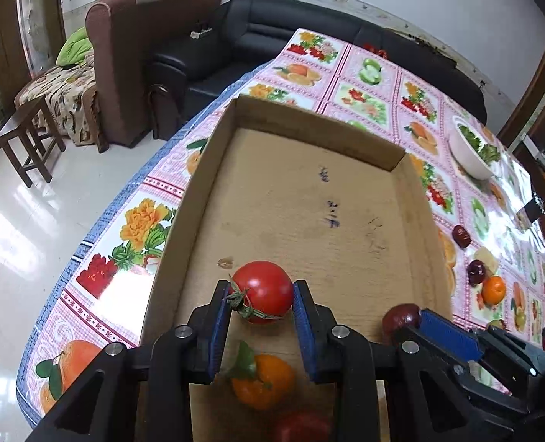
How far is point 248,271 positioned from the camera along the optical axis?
0.364ft

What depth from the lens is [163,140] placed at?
1.29 meters

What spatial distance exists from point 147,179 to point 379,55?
134.7cm

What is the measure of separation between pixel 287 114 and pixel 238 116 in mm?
51

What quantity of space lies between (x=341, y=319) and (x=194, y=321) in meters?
0.11

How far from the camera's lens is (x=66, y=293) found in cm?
11.9

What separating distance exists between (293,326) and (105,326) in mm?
128

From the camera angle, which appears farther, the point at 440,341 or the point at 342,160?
the point at 342,160

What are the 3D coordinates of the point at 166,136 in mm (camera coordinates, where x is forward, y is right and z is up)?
(1262, -630, 513)

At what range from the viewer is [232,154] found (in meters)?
0.22

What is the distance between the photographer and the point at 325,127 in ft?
0.76

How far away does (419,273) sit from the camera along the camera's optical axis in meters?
0.18

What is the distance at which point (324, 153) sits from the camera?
24.6cm

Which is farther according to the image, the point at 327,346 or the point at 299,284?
the point at 299,284

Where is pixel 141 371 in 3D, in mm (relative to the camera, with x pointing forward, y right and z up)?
(60, -44, -52)

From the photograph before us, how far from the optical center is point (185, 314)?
13.6cm

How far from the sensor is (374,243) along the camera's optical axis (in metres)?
0.20

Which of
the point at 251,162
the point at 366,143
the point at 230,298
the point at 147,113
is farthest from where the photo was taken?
the point at 147,113

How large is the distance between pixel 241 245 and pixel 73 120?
1636 mm

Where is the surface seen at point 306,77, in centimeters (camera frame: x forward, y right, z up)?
(34.7, 6.0, 24.5)

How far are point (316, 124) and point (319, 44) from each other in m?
0.31

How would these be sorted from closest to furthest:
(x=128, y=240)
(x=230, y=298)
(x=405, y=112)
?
1. (x=230, y=298)
2. (x=128, y=240)
3. (x=405, y=112)

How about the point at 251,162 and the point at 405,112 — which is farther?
the point at 405,112
